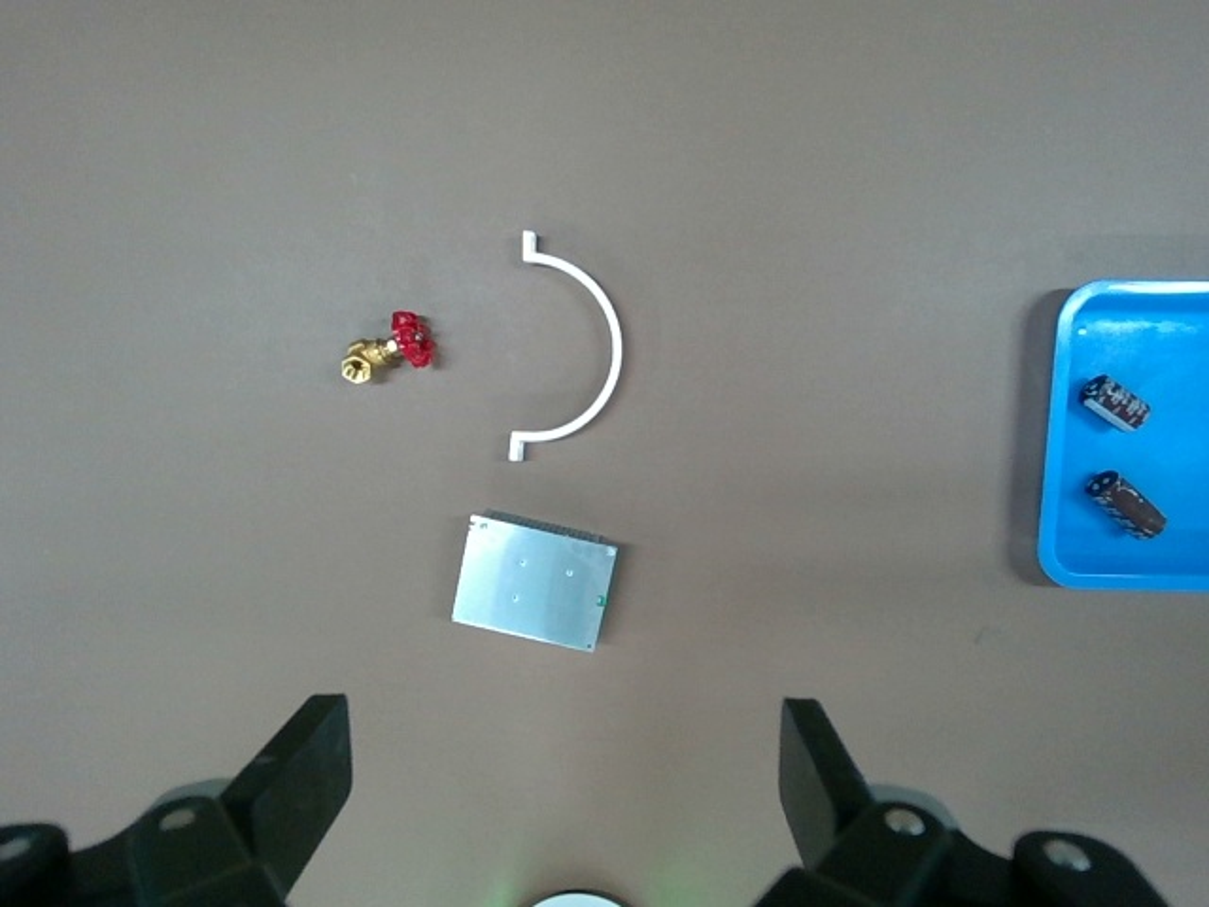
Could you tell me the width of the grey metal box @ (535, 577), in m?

0.129 metres

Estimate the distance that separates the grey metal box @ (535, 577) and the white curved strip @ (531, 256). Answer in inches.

11.0 inches

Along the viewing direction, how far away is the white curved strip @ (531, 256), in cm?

63.0 centimetres

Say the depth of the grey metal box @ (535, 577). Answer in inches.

25.3 inches

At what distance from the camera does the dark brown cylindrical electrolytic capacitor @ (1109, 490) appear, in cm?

62.6 centimetres

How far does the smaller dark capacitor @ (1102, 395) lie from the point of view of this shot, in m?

0.616 metres

